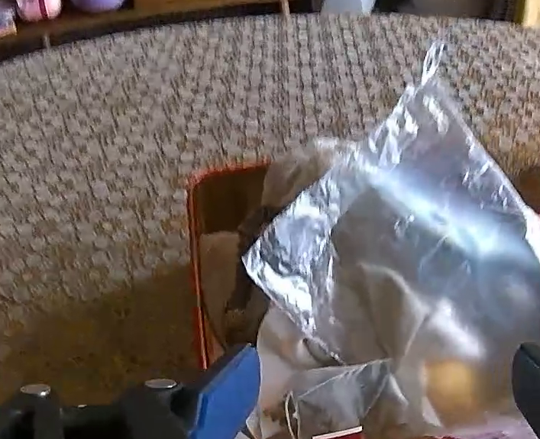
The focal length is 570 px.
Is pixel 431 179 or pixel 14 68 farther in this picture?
pixel 14 68

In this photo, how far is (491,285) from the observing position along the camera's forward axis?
23.8 cm

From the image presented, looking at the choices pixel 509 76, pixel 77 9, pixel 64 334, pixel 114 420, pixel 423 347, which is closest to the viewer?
pixel 114 420

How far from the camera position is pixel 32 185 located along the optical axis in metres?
0.42

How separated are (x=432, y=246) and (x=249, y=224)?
0.11 metres

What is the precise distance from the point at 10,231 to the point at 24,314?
82mm

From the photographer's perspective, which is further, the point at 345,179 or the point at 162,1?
the point at 162,1

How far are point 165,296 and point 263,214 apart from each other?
7.8 centimetres

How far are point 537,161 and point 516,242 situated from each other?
0.23 metres

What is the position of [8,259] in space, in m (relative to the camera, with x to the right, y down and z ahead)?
(-0.180, 0.027, 0.360)

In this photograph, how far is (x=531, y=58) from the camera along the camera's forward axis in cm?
56.9

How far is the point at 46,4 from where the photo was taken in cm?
146.3

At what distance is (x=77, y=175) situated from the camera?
0.43 metres

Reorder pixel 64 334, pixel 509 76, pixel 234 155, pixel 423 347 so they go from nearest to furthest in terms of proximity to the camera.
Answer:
pixel 423 347
pixel 64 334
pixel 234 155
pixel 509 76

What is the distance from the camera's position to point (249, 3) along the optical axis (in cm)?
162.7

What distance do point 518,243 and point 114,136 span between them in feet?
1.12

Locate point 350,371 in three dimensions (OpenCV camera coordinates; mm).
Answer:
(31, 62, 225)

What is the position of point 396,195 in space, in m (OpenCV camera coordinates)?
(0.055, -0.010, 0.245)

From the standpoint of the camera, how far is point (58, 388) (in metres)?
0.29

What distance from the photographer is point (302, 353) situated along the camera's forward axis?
239mm

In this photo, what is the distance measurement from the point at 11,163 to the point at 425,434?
1.270 ft

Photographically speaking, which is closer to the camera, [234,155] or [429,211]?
[429,211]

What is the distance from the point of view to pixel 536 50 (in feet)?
1.91
